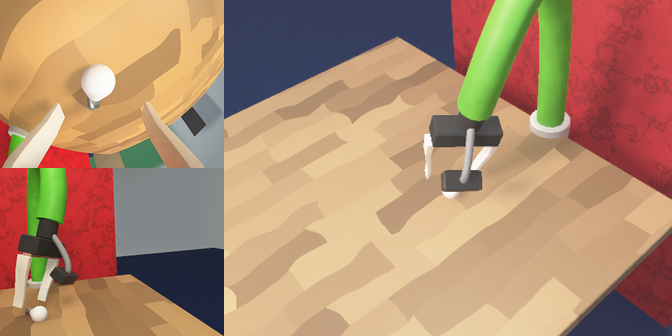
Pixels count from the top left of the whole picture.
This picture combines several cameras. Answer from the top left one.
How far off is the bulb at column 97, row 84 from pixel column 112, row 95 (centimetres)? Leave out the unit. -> 6.7
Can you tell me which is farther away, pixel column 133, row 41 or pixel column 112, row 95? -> pixel column 112, row 95
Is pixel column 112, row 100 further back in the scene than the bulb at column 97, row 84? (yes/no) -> yes
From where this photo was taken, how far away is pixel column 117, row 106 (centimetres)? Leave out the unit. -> 16.3
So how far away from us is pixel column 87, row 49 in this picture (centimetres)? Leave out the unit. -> 8.9
